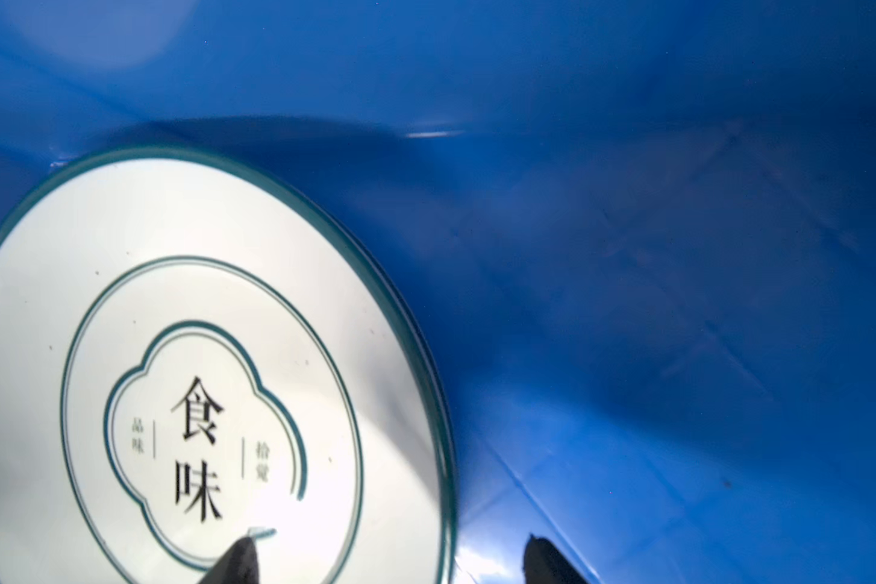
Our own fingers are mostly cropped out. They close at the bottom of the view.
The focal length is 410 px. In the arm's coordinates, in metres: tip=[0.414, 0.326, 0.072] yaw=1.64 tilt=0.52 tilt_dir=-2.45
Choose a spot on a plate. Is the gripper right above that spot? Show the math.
Plate: pixel (196, 386)
Spot straight below the gripper: (413, 517)
Offset right in the picture ≈ -0.082 m
Offset up in the picture ≈ 0.029 m
Picture right, in the arm's axes = (cos(yaw), sin(yaw)) = (cos(1.64), sin(1.64)) = (-0.069, 0.998)
Picture up, in the arm's axes = (-sin(yaw), cos(yaw)) = (-0.998, -0.069)
Move = offset right × picture right + offset up × picture up = -0.082 × (-0.069, 0.998) + 0.029 × (-0.998, -0.069) = (-0.023, -0.084) m
Goal = tip + move = (0.414, 0.326) + (-0.023, -0.084) = (0.391, 0.242) m
Length of the move = √((-0.023)² + (-0.084)²) = 0.087 m
Lined up (within 0.02 m)? 0.087 ≥ 0.02, so no
